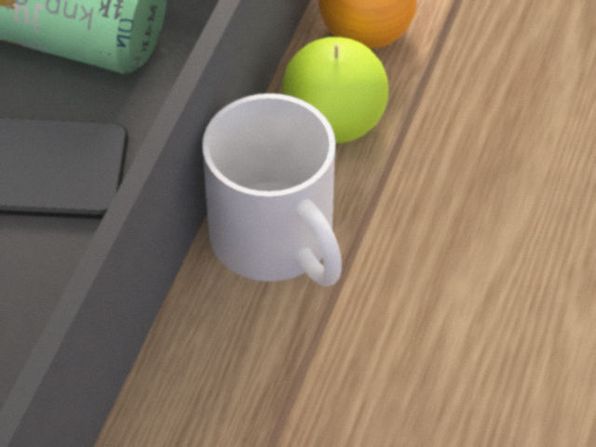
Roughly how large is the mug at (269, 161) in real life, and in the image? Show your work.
Physical size ≈ 11.0 cm
Edge pixels: (266, 94), (276, 281)
Size in the image = sqrt((276 - 266)^2 + (281 - 94)^2) = 187 px
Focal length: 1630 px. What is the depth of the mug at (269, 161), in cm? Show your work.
Depth = focal length * physical size / size in the image = 1630 * 11.0 / 187 = 95.9 cm
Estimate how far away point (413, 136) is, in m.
2.125
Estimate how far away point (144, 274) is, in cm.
89.9
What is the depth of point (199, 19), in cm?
108.4
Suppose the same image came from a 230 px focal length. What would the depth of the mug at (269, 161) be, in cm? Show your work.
Depth = focal length * physical size / size in the image = 230 * 11.0 / 187 = 13.5 cm
